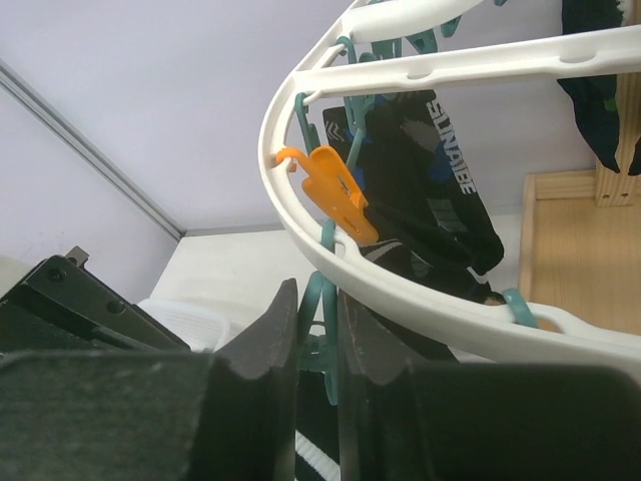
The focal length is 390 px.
Question: Of the two, the spot at 212,169 and the spot at 42,452, which is closest to the camera?
Answer: spot at 42,452

Question: Camera distance of the spot at 116,26? (Unit: cm)
Answer: 58.8

Question: The spot at 116,26 is how far from the spot at 36,244? (Unit: cm)
Answer: 46.5

Question: The spot at 315,256 or the spot at 316,20, which one's closer?
Answer: spot at 315,256

